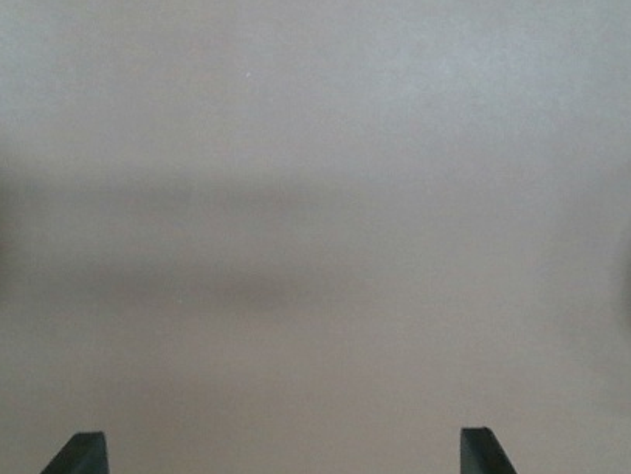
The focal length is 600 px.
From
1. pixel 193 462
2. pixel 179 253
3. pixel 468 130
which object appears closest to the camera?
pixel 468 130

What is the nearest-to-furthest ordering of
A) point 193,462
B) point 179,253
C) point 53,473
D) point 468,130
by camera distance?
point 53,473 → point 468,130 → point 179,253 → point 193,462

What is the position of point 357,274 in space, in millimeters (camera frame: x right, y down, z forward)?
(42, 38, 605)

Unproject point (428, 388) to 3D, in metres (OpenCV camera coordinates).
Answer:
(0.117, 0.157, 0.624)

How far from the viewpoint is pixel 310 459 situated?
0.650 meters

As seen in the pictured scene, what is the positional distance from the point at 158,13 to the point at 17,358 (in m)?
0.393

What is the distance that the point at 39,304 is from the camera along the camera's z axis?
636 mm

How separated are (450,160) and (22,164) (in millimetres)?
428

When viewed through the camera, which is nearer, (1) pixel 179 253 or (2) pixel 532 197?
(2) pixel 532 197

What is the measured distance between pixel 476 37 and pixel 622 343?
0.338m

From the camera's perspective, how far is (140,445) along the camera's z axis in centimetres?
66.1

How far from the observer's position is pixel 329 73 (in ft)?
1.861

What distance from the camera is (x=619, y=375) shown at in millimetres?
608

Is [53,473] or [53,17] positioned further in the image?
[53,17]

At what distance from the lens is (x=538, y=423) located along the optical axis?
0.624 metres

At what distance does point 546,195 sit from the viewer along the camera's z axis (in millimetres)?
576

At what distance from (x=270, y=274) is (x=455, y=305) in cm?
18.9

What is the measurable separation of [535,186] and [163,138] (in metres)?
0.366

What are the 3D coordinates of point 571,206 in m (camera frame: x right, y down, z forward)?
(0.249, -0.029, 0.576)

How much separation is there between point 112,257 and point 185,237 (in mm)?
80

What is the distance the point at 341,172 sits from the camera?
58.6 centimetres

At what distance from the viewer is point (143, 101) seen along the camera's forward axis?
23.05 inches

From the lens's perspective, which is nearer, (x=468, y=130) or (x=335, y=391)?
(x=468, y=130)
